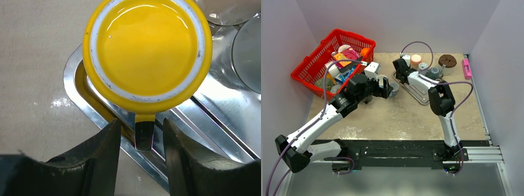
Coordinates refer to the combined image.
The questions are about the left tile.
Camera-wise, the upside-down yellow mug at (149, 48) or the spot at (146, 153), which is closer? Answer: the upside-down yellow mug at (149, 48)
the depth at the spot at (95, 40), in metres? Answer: 0.118 m
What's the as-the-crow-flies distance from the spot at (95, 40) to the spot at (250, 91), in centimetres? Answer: 16.6 cm
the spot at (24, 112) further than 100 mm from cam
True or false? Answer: true
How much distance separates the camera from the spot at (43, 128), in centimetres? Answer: 21.0 cm
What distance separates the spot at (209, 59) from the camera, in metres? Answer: 0.115 m
